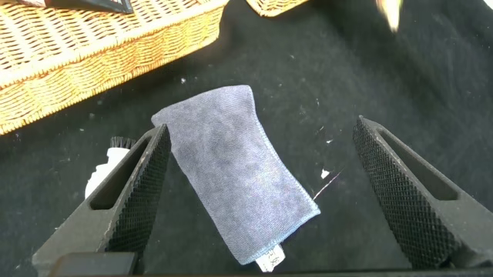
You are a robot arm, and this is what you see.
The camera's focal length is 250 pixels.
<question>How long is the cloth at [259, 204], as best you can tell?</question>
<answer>It measures roughly 16.7 cm.</answer>
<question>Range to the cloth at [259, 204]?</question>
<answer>24.3 cm.</answer>
